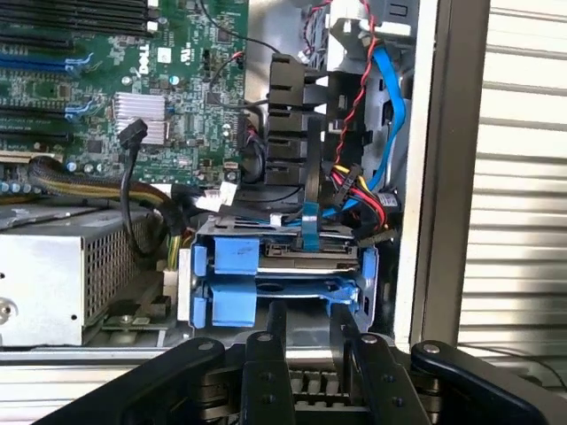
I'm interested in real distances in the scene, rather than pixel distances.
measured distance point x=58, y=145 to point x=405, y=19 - 0.319 m
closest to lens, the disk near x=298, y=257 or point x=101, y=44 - the disk near x=298, y=257
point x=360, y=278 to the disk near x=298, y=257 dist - 0.052 m
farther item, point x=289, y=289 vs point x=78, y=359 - point x=289, y=289
